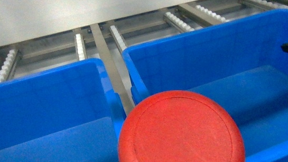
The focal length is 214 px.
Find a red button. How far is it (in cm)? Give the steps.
Pixel: (181, 153)
Endpoints: (118, 152), (245, 152)
Size in the image = 245 - 118 = 127 px
True size ~ 3.8 cm
Depth = focal length * true size / size in the image = 214 * 3.8 / 127 = 6.4 cm
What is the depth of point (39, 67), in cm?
101.1
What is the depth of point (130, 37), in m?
1.06
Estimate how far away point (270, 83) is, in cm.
54.5
